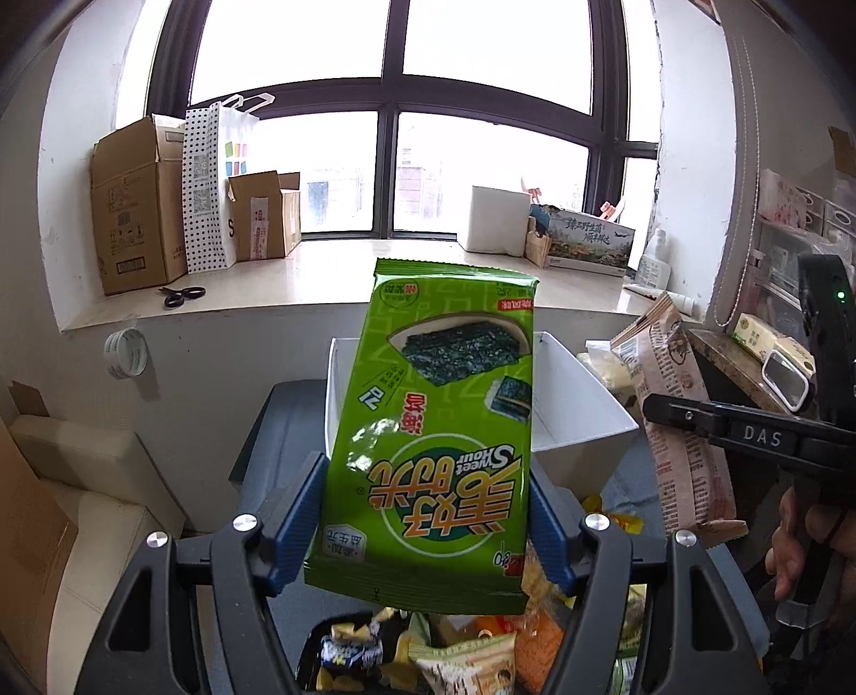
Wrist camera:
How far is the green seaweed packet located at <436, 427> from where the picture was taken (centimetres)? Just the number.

11.0

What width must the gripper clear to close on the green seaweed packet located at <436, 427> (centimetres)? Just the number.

6.7

